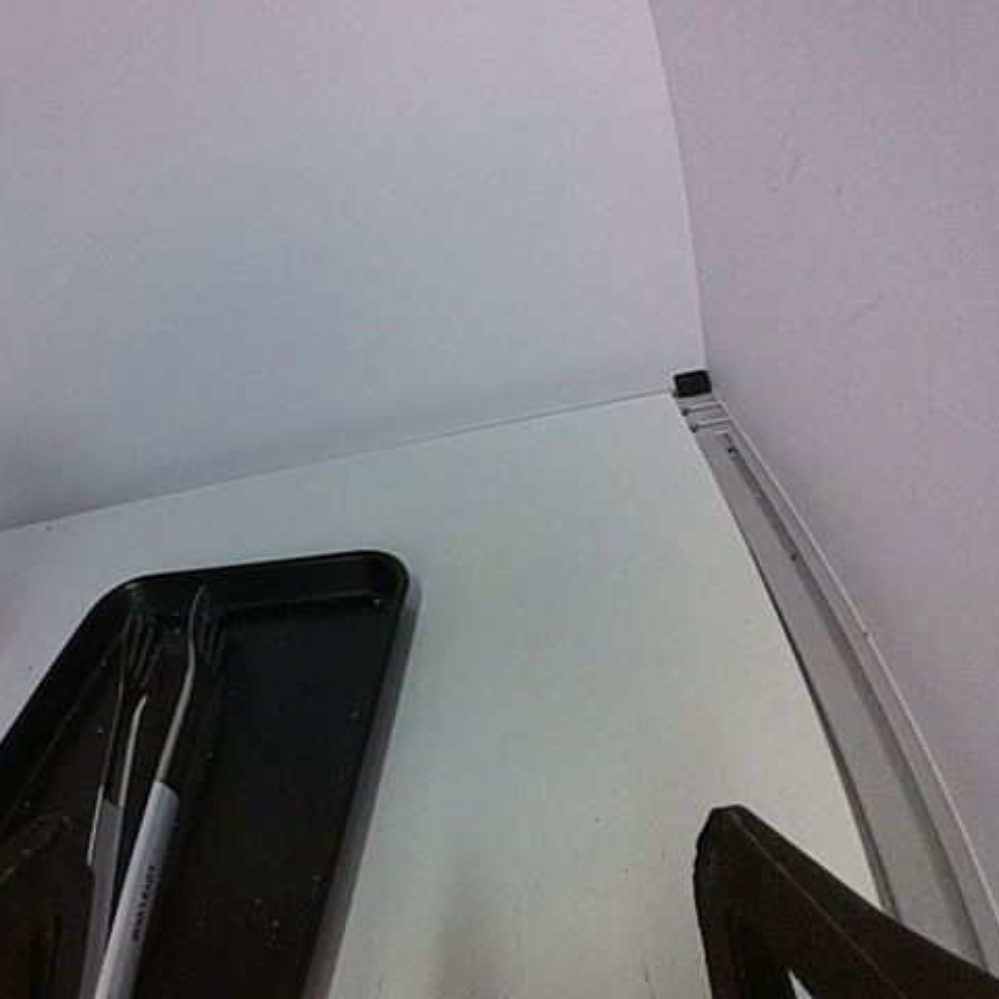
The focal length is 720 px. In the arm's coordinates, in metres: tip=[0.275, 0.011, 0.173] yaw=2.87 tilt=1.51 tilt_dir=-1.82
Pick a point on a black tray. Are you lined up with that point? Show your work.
Black tray: pixel (309, 708)
Where the gripper would land if it went straight down: below the picture
Gap right in the picture ≈ -0.097 m
Gap up in the picture ≈ 0.219 m
Picture right, in the arm's axes = (cos(yaw), sin(yaw)) = (cos(2.87), sin(2.87)) = (-0.963, 0.268)
Picture up, in the arm's axes = (-sin(yaw), cos(yaw)) = (-0.268, -0.963)
Move = gap right × picture right + gap up × picture up = -0.097 × (-0.963, 0.268) + 0.219 × (-0.268, -0.963) = (0.035, -0.237) m
Target = tip + move = (0.275, 0.011) + (0.035, -0.237) = (0.310, -0.226) m
Length of the move = √(0.035² + (-0.237)²) = 0.240 m
Lined up (within 0.02 m)? 0.240 ≥ 0.02, so no
